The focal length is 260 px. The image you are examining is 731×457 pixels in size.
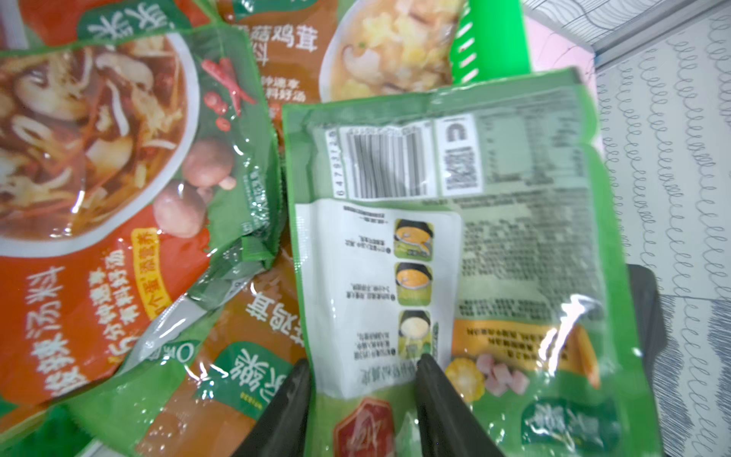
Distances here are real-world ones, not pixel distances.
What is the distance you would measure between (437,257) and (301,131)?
6.5 cm

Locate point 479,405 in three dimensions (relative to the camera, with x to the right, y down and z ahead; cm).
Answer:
(4.2, 6.1, 9.2)

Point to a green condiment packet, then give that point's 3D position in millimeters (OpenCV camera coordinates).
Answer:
(455, 237), at (35, 5, 96)

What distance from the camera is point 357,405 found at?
3.02 inches

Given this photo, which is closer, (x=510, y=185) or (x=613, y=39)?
(x=510, y=185)

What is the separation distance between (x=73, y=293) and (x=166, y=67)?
8.2 centimetres

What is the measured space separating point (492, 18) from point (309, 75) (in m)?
0.09

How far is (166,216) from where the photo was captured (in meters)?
0.09

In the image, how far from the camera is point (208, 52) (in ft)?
0.34

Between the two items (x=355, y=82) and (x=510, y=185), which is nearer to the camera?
(x=510, y=185)

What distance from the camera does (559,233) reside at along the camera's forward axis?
0.09m

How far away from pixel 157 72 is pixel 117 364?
0.328 feet

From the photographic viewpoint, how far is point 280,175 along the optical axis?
4.21 inches

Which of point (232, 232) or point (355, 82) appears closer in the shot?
point (232, 232)

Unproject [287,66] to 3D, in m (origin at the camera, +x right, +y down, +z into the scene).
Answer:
(-0.035, -0.070, 0.121)

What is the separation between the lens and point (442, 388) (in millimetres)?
76

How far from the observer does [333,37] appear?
12.7cm

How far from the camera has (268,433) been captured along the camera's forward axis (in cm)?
6.2
